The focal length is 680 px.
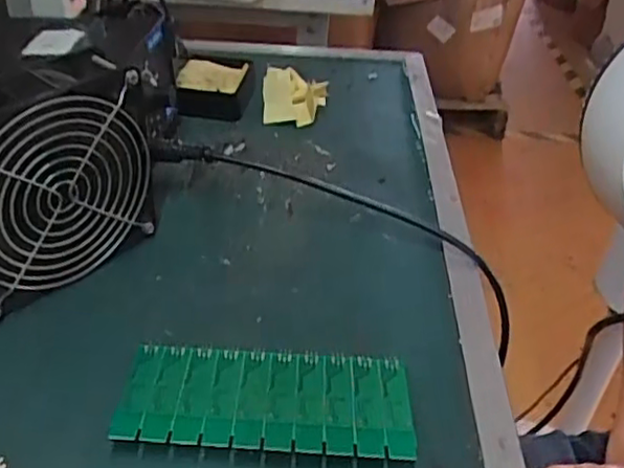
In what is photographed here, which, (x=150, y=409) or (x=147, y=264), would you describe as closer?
(x=150, y=409)

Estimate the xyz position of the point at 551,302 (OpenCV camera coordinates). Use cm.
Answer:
(54.7, 15.4, 157.6)

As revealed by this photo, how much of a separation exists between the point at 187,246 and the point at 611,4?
8.415 feet

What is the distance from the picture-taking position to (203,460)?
30.7cm

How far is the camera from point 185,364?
346 millimetres

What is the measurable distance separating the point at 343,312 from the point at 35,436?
17.6 centimetres

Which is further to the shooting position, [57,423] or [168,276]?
[168,276]

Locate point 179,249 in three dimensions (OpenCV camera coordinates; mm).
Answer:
(-84, 10, 425)

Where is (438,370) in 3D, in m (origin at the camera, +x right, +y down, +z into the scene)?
(0.067, 0.072, 0.367)

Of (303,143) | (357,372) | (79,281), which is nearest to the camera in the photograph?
(357,372)

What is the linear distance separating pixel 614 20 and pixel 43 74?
8.652ft

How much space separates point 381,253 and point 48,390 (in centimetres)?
21.4

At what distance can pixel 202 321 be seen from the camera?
38.3cm

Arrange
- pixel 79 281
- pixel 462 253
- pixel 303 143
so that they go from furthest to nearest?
pixel 303 143, pixel 462 253, pixel 79 281

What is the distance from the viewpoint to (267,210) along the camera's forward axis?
0.466m

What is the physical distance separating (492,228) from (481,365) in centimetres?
148.9

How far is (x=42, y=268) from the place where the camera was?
0.374m

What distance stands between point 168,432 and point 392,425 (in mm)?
104

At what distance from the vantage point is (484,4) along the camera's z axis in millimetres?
1898

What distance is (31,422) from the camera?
0.320 m

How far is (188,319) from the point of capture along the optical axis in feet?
1.255

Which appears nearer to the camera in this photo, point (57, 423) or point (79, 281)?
point (57, 423)

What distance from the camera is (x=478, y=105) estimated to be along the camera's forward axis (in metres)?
2.110
